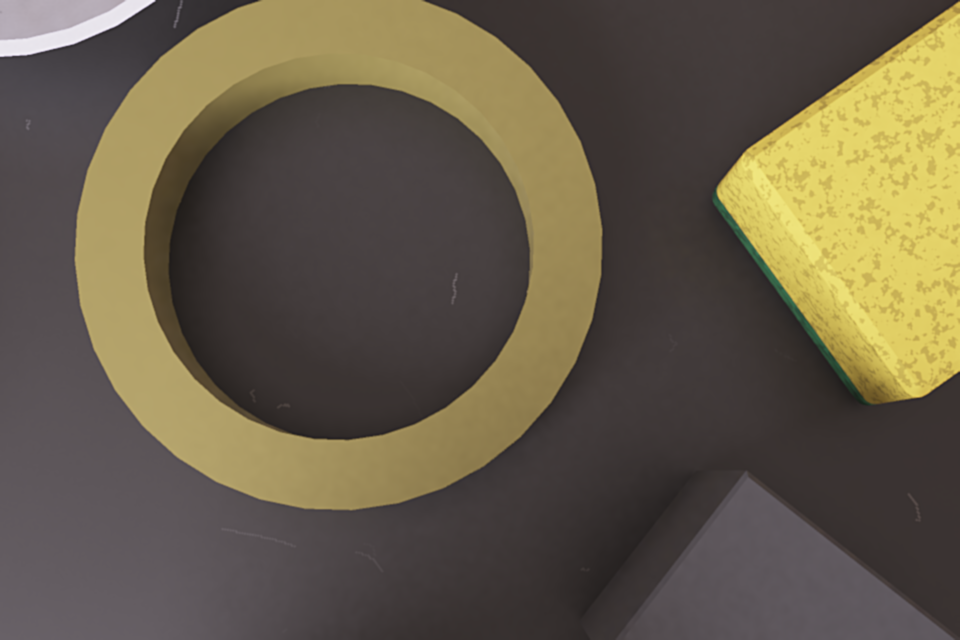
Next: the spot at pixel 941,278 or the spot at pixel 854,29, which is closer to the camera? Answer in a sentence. Pretty sure it's the spot at pixel 941,278.
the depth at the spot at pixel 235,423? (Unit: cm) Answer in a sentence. It's 29.9cm away.
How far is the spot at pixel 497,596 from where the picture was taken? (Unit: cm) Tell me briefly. Estimated at 31.9cm.
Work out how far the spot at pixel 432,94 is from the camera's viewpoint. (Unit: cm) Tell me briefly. 32.1cm.
